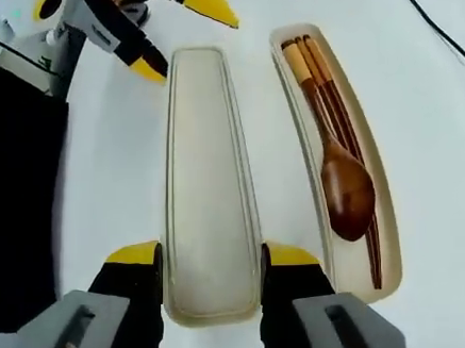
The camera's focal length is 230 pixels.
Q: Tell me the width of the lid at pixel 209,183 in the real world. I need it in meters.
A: Around 0.051 m.
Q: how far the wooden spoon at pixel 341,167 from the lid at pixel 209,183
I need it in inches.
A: Around 3.6 in.
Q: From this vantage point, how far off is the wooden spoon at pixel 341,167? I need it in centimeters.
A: Around 13.6 cm.
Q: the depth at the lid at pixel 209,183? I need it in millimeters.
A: Around 131 mm.
